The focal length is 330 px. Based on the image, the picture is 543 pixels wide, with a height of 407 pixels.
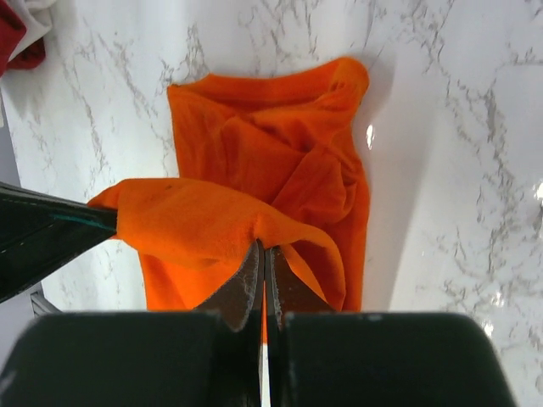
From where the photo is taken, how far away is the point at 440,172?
20.3 cm

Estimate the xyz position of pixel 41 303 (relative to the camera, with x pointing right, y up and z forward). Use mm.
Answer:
(-476, -206, 685)

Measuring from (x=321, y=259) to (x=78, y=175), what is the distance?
389 millimetres

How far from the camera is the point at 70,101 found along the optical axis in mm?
417

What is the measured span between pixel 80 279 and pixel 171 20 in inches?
17.49

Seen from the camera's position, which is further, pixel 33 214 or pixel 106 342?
pixel 33 214

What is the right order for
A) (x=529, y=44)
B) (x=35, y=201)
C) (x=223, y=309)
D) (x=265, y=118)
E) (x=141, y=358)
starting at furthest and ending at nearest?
(x=265, y=118) > (x=35, y=201) > (x=529, y=44) > (x=223, y=309) > (x=141, y=358)

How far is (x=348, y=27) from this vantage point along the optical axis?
21.0 cm

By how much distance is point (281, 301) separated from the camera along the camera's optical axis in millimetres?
83

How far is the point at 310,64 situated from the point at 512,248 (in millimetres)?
173

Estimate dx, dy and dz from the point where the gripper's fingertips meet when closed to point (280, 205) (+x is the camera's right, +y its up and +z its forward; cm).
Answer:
(1.0, 2.0, 9.7)

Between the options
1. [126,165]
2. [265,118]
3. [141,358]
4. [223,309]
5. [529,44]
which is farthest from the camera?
[126,165]

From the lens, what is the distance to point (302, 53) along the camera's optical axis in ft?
0.761

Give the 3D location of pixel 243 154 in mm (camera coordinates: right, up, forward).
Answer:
(-20, 38, 257)

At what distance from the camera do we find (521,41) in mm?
167

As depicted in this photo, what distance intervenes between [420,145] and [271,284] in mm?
155

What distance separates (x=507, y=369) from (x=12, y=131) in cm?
70.1

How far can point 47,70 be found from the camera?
0.429 meters

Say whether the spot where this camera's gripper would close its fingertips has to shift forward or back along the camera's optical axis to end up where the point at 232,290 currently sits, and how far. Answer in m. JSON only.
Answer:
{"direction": "back", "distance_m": 0.058}

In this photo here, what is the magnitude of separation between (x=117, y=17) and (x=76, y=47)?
0.088 meters

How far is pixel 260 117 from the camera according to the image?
0.248 meters

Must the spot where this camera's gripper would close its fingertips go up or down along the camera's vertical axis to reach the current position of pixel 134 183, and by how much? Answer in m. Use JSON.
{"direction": "up", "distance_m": 0.034}

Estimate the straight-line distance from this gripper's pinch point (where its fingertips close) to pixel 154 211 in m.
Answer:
0.074

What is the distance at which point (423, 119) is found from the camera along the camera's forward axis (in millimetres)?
200

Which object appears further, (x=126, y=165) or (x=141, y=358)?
(x=126, y=165)

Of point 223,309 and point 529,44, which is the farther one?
point 529,44

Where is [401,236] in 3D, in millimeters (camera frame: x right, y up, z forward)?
(90, -22, 227)
